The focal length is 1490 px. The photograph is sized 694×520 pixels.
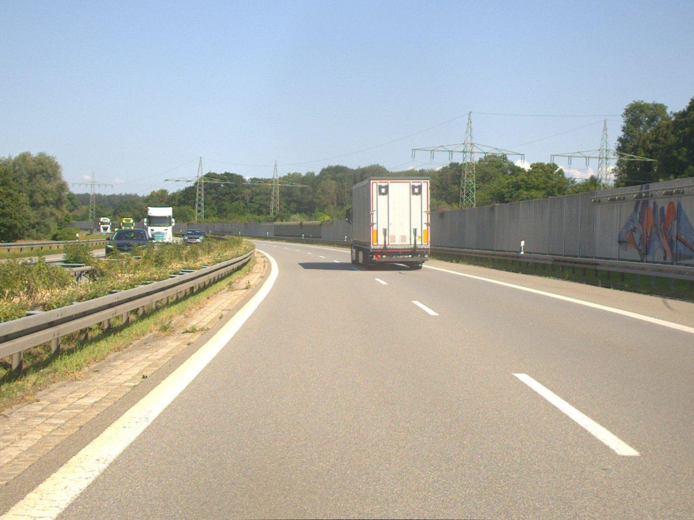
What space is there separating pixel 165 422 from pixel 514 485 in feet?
13.0

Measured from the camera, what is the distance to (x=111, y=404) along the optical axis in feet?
44.1

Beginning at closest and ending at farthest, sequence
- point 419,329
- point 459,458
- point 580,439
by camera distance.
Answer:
point 459,458, point 580,439, point 419,329

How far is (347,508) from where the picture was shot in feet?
26.9

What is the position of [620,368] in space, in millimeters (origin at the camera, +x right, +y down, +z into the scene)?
(3088, 1216, 16783)

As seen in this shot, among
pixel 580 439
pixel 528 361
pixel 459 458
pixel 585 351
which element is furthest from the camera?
pixel 585 351

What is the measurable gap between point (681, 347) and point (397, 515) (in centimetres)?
1242

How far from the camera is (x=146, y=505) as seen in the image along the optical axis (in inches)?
327

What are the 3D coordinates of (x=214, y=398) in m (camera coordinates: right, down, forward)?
(-1.24, 1.27, 13.83)

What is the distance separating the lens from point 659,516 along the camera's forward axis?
7973mm

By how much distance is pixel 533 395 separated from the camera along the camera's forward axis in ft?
45.5

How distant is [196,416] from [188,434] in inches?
49.7

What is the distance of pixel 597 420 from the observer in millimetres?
12013

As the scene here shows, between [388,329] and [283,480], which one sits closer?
[283,480]

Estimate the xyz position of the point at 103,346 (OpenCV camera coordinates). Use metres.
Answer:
(-2.91, 1.03, 17.83)

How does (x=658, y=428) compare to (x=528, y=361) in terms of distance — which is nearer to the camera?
(x=658, y=428)

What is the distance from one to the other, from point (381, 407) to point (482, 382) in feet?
8.06

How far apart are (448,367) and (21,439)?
6.83 m

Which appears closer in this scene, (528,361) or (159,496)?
(159,496)

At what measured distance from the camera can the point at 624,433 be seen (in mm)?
11226

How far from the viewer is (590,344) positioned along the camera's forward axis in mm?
19913

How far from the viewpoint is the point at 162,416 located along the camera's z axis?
1243 centimetres

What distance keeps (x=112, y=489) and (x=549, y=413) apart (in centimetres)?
481
